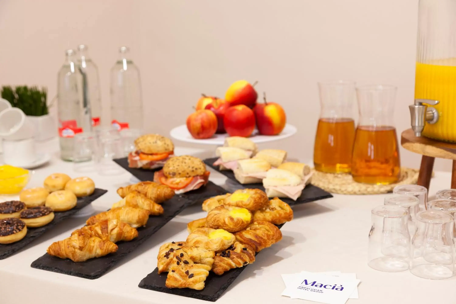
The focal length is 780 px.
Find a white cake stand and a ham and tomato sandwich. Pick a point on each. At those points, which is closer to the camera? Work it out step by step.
White cake stand: pixel (220, 138), depth ~ 191.7 cm
Ham and tomato sandwich: pixel (183, 174), depth ~ 161.0 cm
Compare the depths: 161.0 < 191.7
Closer: ham and tomato sandwich
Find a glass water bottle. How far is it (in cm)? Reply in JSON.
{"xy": [126, 94], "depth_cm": 211.9}
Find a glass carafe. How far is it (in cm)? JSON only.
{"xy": [376, 137], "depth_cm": 163.8}
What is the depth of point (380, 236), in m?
1.323
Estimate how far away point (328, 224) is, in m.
1.505
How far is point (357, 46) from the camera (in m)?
2.784
